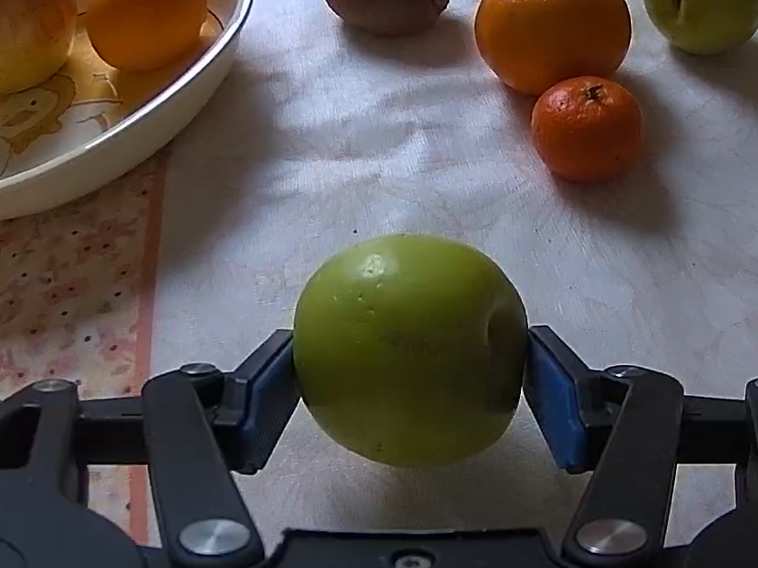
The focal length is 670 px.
Q1. Assuming x increases rightward, does the cream oval dish at (176, 97) have a larger x-coordinate than the image's centre pixel?
A1. No.

Q2. Someone sharing the camera's viewpoint is told to glance toward the yellow-red apple at (12, 27). With 12 o'clock straight ahead, should they glance nearer 9 o'clock or 3 o'clock?
A2. 9 o'clock.

Q3. Rotate this picture by 180°. Which side is the orange at (146, 14) on relative to the small mandarin at (585, 127), right or left?
A3. Right.

Q4. Suppose a pointer is wrongly resting on the green apple at (412, 352) instead of the yellow-red apple at (12, 27). To fix it, should it slide left or right in the picture?
A4. Left.

